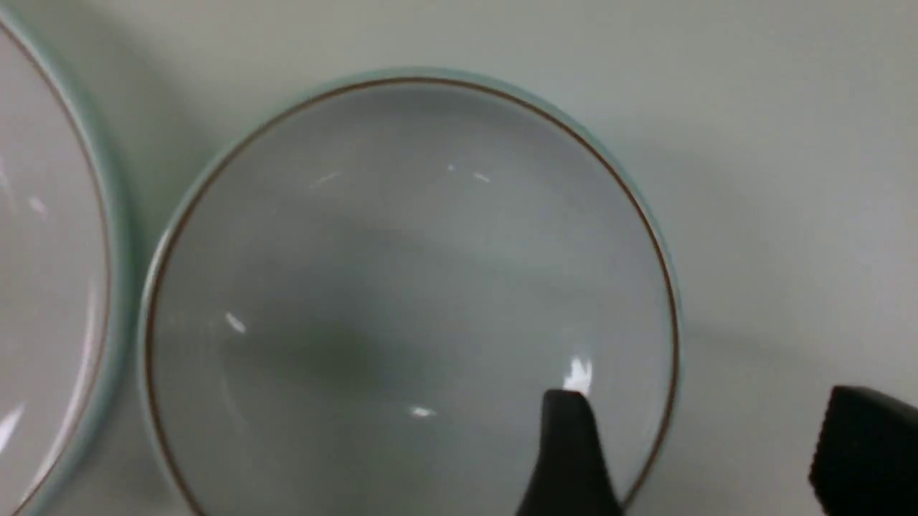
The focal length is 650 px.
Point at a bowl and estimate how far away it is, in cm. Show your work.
Position in the image: (409, 301)
Opposite edges: (145, 293), (676, 293)
Apparent size = 676 - 145 = 531 px
True size ~ 15.6 cm
Depth = focal length * true size / apparent size = 650 * 15.6 / 531 = 19.1 cm
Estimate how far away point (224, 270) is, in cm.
18.8
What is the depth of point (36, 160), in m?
0.17
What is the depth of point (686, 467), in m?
0.20
